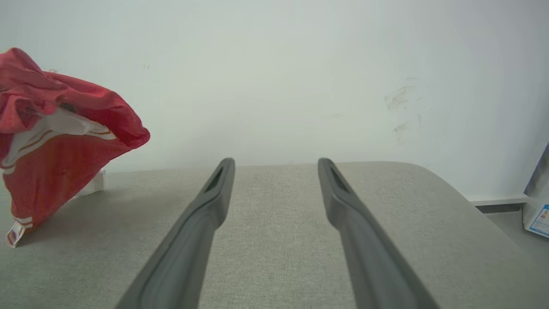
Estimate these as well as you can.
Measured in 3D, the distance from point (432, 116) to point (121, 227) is 825 mm.
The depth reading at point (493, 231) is 296 mm.
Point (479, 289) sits 224 mm from the camera.
